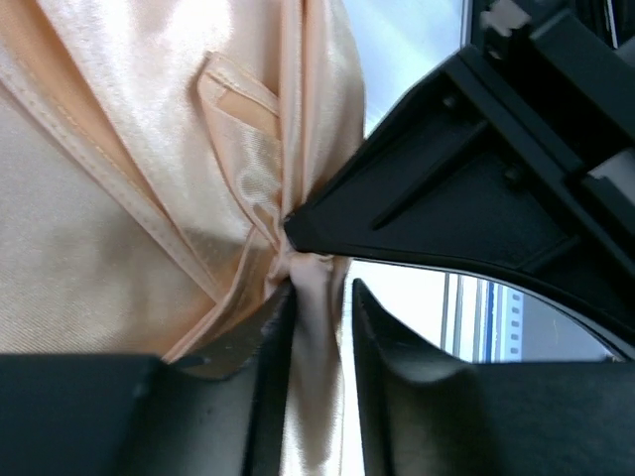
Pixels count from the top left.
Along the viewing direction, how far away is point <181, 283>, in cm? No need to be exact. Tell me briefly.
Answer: In camera coordinates, point <181, 283> has a depth of 12 cm.
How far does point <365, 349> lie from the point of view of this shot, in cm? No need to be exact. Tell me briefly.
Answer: The distance from the camera to point <365, 349> is 9 cm.
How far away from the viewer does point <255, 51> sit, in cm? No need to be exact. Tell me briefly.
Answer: From where the picture was taken, point <255, 51> is about 15 cm away.
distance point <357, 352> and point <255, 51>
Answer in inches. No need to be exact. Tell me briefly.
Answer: The distance of point <357, 352> from point <255, 51> is about 4 in.
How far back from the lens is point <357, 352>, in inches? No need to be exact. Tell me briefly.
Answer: The camera sees point <357, 352> at a depth of 4 in.
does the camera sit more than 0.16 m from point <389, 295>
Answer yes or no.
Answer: Yes.
